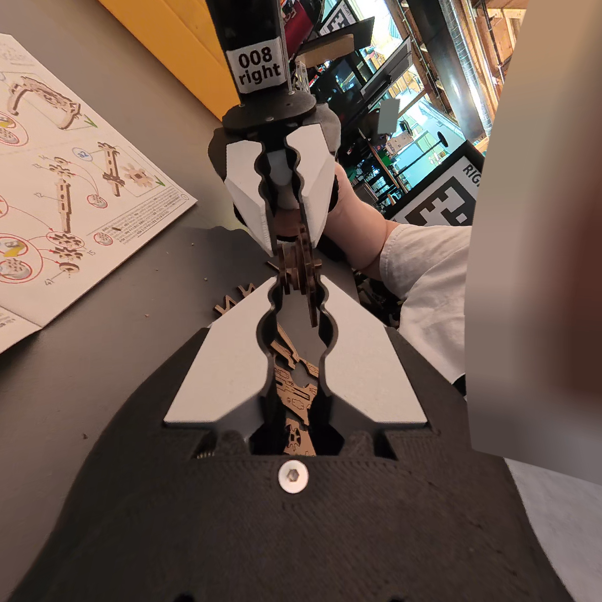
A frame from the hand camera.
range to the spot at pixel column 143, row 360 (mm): 130
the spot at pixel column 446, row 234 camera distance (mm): 367
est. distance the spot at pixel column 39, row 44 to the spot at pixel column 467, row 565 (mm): 338
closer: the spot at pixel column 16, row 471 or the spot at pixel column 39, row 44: spot at pixel column 16, row 471
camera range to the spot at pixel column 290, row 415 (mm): 184
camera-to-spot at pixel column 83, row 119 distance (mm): 176
